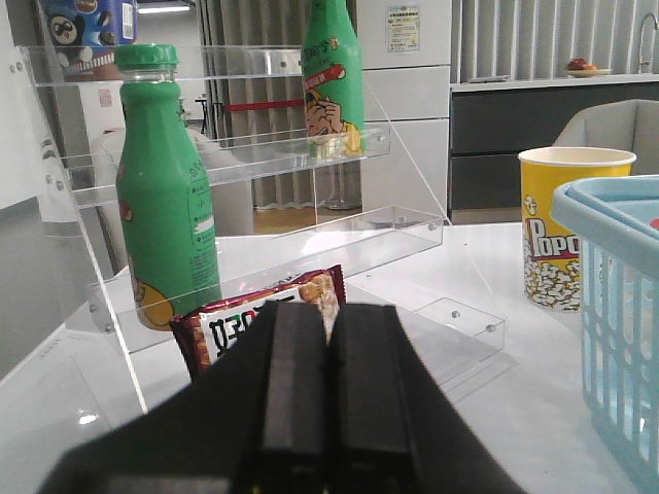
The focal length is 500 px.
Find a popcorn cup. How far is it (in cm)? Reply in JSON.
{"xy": [548, 167], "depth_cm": 54.9}
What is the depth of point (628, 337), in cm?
32.8
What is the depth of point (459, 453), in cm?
6.9
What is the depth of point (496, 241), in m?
0.849
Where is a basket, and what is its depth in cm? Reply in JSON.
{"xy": [610, 211], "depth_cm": 31.7}
